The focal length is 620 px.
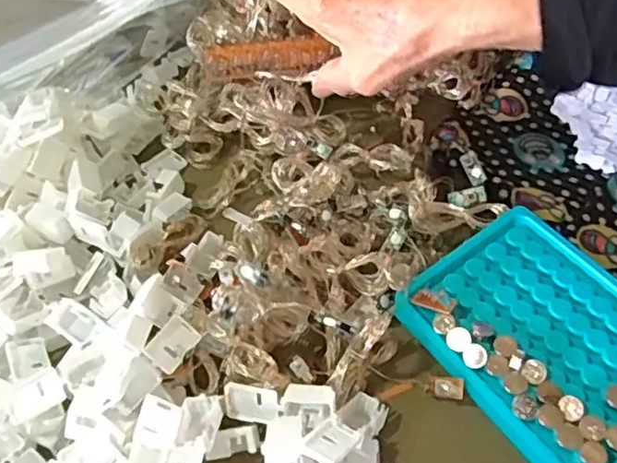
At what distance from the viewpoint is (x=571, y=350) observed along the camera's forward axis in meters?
0.30

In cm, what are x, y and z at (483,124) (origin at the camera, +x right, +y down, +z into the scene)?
(12.0, -7.3, 42.0)

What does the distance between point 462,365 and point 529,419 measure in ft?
0.13

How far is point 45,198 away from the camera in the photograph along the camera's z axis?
1.277ft

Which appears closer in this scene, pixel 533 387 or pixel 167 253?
pixel 533 387

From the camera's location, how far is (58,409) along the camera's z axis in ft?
1.07

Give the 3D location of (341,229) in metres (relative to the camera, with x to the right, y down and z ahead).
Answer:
(0.020, -0.001, 0.364)

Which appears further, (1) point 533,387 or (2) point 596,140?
(2) point 596,140

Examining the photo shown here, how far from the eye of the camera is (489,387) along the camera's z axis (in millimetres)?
300

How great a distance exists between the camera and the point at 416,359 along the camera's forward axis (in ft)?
1.10

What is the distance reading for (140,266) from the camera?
38.0cm

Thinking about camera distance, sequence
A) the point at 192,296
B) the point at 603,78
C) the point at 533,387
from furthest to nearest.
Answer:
the point at 192,296 → the point at 603,78 → the point at 533,387

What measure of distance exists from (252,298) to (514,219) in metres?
0.15

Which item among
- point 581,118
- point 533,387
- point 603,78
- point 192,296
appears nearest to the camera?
point 533,387

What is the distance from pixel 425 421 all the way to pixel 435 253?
0.327 feet

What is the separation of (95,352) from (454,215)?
216mm

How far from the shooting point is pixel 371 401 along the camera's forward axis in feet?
1.04

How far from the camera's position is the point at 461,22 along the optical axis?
310 millimetres

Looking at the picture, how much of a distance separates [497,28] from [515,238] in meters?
0.12

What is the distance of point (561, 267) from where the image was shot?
33.2 cm

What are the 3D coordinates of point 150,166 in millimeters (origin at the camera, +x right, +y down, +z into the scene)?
(-111, -46, 442)

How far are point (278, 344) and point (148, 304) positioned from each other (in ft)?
0.25

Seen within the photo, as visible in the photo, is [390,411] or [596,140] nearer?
[390,411]
